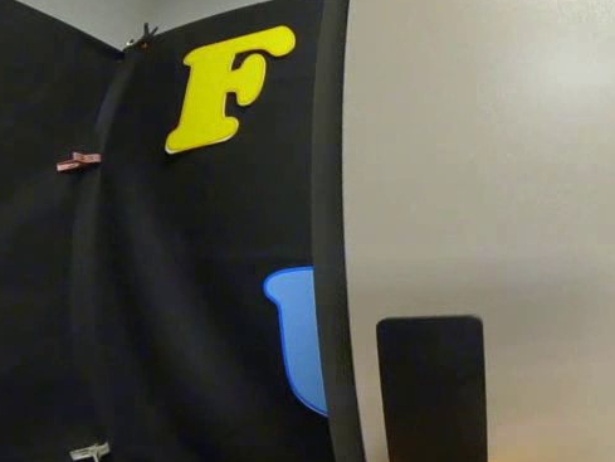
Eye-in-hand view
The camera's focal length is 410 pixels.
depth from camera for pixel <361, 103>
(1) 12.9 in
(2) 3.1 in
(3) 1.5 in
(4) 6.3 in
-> (4) 6.3 in
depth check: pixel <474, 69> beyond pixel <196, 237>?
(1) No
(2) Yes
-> (1) No
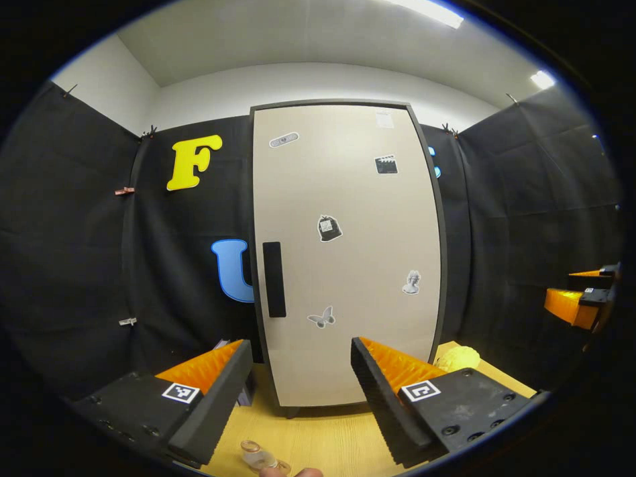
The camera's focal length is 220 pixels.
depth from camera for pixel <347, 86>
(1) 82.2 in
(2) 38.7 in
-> (2) 38.7 in
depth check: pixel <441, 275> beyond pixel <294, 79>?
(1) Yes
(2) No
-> (2) No
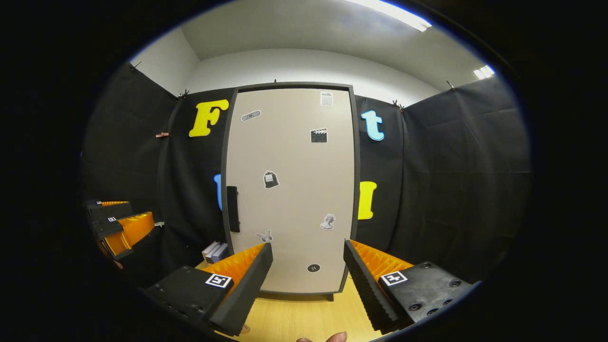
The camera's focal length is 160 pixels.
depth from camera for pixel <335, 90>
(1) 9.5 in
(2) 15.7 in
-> (2) 15.7 in
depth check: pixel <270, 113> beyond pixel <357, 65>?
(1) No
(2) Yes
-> (1) No
